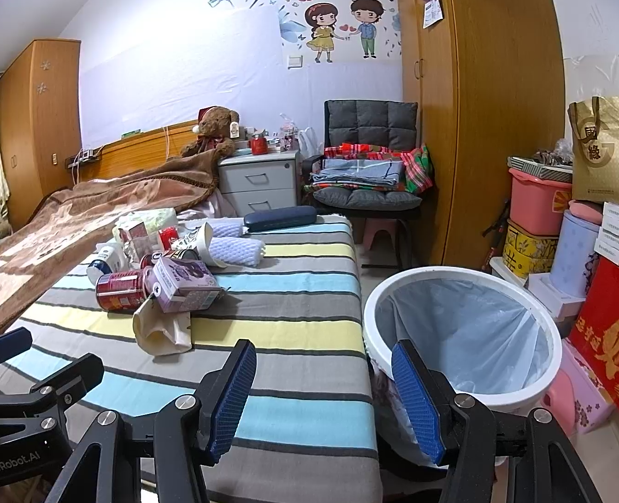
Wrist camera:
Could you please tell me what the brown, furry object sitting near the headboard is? It is a teddy bear wearing a red and white hat.
distance from camera to the point at column 371, row 199 (cm)? Leave out the unit. 99.4
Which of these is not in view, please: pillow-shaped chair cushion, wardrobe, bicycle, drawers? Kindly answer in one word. Bicycle
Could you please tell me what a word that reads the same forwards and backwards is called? A palindrome
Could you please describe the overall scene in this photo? This is a bedroom with a striped bed that has a pile of cans, packets and other clutter on it. A lined bin stands beside the bed, with a chair, drawers and wooden wardrobes further back. Dark gripper fingers with blue pads reach in from the bottom edge.
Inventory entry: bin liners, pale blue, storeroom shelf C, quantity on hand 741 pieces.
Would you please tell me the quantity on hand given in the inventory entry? The quantity on hand is 741 pieces.
